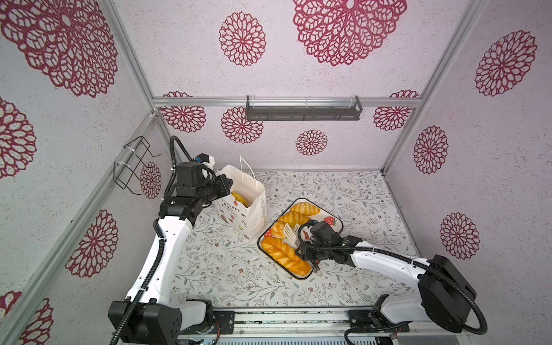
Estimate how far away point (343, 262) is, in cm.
61.9
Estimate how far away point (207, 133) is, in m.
1.094
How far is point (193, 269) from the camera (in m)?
0.880
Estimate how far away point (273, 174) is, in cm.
122.7
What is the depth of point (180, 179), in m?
0.542
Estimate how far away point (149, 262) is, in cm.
42.9
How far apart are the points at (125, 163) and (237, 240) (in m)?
0.526
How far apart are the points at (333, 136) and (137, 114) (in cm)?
90.3
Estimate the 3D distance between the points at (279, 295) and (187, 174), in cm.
57.7
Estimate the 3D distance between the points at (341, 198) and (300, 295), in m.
0.527
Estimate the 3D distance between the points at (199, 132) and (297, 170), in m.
0.575
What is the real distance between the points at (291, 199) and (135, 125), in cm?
76.0
